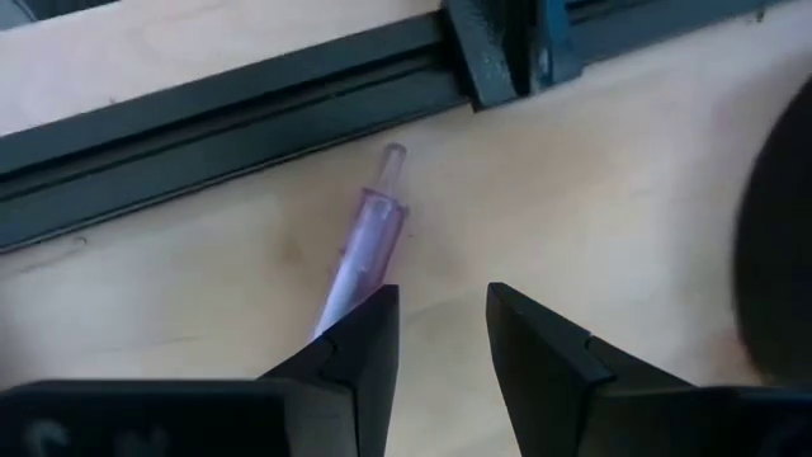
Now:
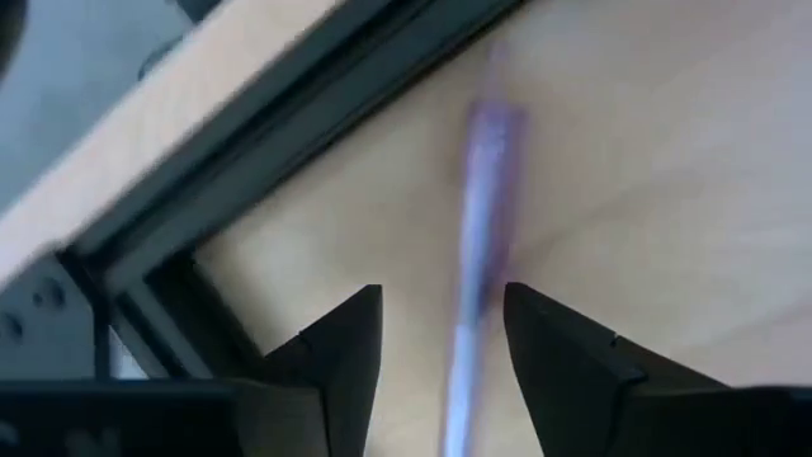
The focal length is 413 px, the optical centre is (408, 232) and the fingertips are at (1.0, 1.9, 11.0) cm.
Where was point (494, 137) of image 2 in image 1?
[376, 224]
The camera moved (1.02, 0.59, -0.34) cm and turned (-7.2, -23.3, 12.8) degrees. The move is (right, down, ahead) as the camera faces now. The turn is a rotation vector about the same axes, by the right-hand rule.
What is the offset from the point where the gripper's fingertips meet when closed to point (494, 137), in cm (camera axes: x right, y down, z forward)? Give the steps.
Same point in image 1: (376, 224)
Lens distortion: small
With the camera's turn undone = (376, 224) rotated by (7.2, 23.3, -12.8) degrees = (541, 158)
Shift in x = 541 − 494 = 47 px
Pixels from centre = 541 − 408 = 133 px
Depth = (focal length × move right − pixels from centre × move ahead) ÷ shift = (413 × 1.02 − 133 × (-0.34)) ÷ 47 = (421.26 − (-45.22)) ÷ 47 = 466.48 ÷ 47 = 9.9 cm
Right of the camera = (x − centre x) × depth ÷ focal length = (494 − 408) × 9.9 ÷ 413 = 2.1 cm
Down from the camera = (y − centre y) × depth ÷ focal length = (137 − 232) × 9.9 ÷ 413 = -2.3 cm
From the fingertips = (right, down, depth) − fingertips = (2.1, -2.3, 9.9) − (1.0, 1.9, 11.0) = (1.1, -4.2, -1.1) cm
Between the fingers? no
